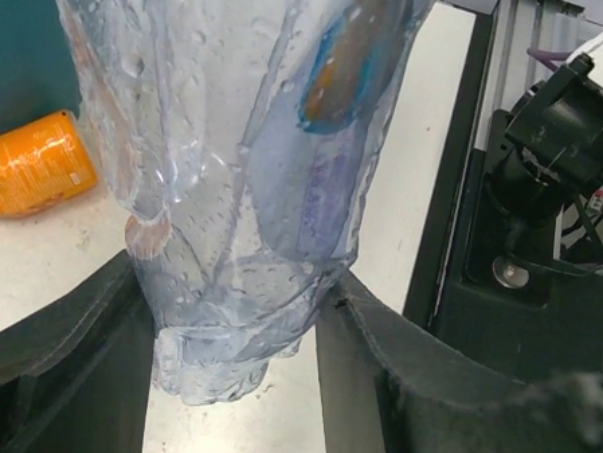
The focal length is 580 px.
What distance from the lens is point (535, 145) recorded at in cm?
42.9

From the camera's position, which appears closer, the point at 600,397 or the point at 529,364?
the point at 600,397

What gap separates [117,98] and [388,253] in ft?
1.368

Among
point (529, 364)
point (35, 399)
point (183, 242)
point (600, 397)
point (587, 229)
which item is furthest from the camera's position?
point (587, 229)

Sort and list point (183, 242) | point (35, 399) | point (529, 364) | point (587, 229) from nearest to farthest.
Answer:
1. point (35, 399)
2. point (183, 242)
3. point (529, 364)
4. point (587, 229)

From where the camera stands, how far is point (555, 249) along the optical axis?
51.3 centimetres

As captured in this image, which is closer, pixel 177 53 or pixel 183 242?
pixel 177 53

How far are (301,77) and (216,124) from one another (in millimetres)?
14

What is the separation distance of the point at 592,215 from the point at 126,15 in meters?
0.544

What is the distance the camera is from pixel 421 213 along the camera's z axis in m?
0.516

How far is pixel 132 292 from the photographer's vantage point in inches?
4.53

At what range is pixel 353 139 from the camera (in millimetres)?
92

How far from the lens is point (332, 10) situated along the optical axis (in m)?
0.073

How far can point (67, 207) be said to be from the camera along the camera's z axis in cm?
46.2

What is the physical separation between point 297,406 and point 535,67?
0.450 metres

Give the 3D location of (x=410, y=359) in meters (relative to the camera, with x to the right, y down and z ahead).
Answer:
(0.015, 0.018, 0.082)

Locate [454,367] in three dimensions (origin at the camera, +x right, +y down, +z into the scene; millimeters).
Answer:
(20, 19, 80)

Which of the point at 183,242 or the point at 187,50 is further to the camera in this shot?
the point at 183,242

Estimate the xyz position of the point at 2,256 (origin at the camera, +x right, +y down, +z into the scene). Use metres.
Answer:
(-0.231, 0.023, 0.431)

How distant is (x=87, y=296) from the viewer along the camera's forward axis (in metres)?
0.106

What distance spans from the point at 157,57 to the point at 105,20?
10 mm

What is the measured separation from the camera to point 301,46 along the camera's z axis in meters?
0.076
